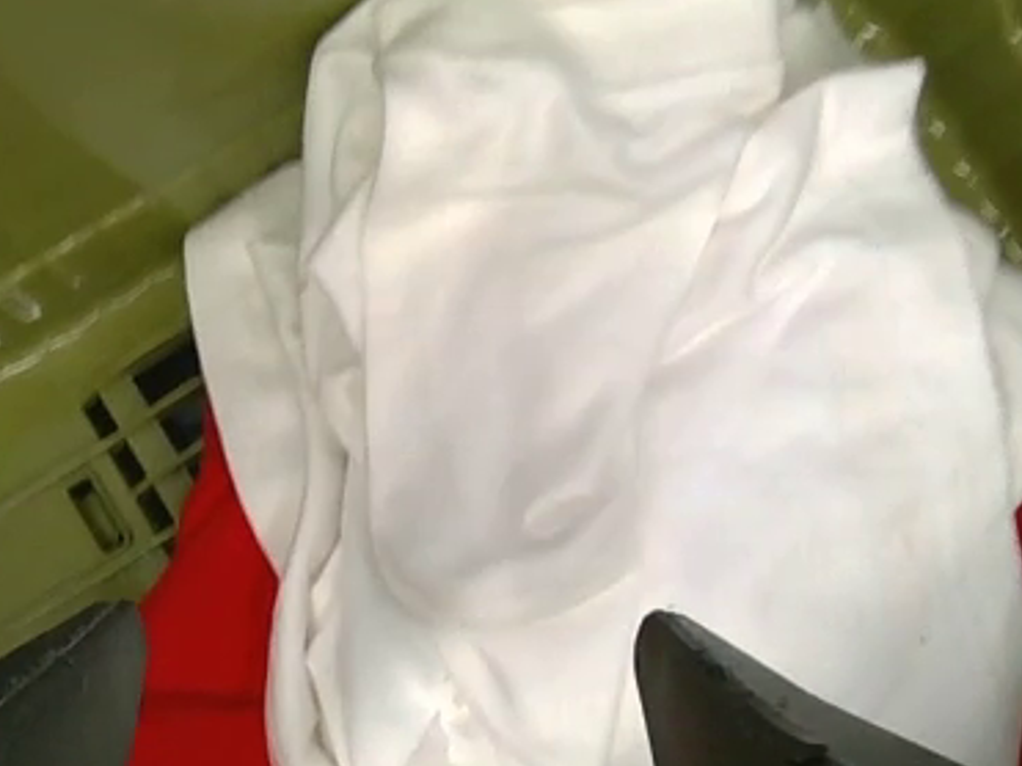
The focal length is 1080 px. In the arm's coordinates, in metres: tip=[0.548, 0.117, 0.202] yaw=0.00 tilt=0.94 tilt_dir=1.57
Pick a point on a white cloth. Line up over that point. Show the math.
White cloth: at (610, 318)
Spot straight below the gripper: (392, 619)
Offset right in the image ≈ 0.048 m
Offset up in the image ≈ 0.067 m
Image right, in the arm's axes = (cos(yaw), sin(yaw)) = (cos(0.00), sin(0.00)) = (1.000, 0.000)
Image up, in the arm's axes = (-sin(yaw), cos(yaw)) = (0.000, 1.000)
Move = offset right × image right + offset up × image up = 0.048 × (1.000, 0.000) + 0.067 × (0.000, 1.000) = (0.048, 0.067) m
New position = tip + move = (0.548, 0.117) + (0.048, 0.067) = (0.596, 0.184) m
Length of the move = √(0.048² + 0.067²) = 0.082 m
Lined up before moving (within 0.02 m)? 0.082 ≥ 0.02, so no
